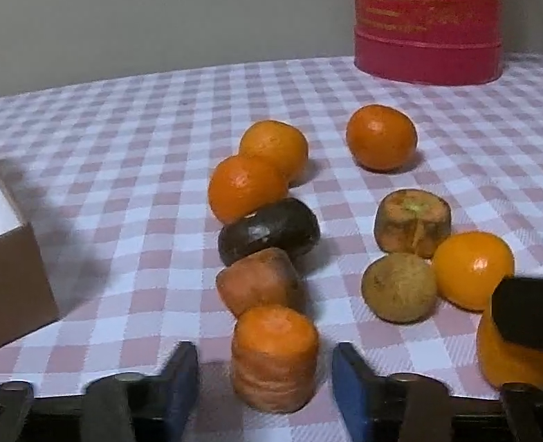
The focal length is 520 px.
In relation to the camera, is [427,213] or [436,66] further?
[436,66]

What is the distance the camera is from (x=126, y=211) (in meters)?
0.278

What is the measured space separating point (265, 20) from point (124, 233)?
37.5cm

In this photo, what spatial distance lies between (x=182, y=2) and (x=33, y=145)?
0.252m

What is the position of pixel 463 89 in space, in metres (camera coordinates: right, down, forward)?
(0.174, -0.120, 0.437)

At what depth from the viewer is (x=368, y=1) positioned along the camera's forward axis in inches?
17.84

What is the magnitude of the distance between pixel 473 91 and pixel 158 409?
0.418 m

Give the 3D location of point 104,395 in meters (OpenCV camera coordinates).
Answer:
(-0.033, 0.034, 0.093)

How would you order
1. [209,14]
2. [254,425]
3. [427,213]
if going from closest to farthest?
1. [254,425]
2. [427,213]
3. [209,14]

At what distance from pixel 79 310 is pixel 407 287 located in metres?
0.134

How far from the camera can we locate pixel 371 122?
0.285 metres

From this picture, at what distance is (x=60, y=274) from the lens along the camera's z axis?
9.06 inches

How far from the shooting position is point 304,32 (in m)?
0.556

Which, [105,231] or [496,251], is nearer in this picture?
[496,251]

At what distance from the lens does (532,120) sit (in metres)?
0.366

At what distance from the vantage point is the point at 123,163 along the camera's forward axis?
1.108 feet

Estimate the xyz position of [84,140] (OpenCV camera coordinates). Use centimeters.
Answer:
(-14.5, -6.3, 37.9)

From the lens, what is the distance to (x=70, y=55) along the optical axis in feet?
1.806

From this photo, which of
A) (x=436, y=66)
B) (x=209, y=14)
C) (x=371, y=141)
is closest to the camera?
(x=371, y=141)

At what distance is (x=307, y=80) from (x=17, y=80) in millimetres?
354

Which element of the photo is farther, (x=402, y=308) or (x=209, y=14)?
(x=209, y=14)

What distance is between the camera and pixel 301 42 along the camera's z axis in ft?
1.844

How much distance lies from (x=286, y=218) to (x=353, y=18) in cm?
42.1
